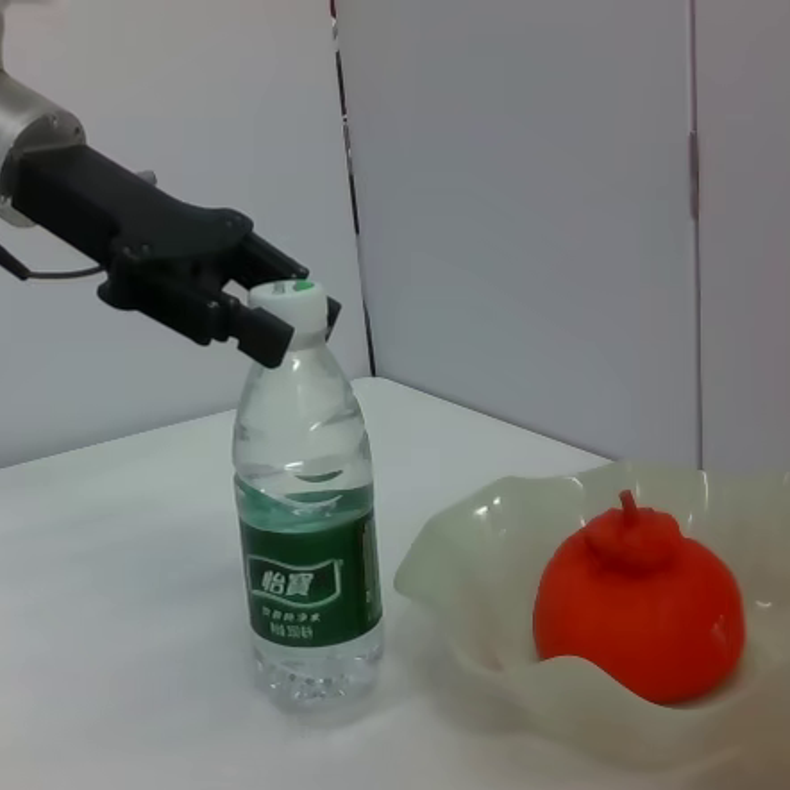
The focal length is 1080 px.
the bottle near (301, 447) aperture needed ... 58 millimeters
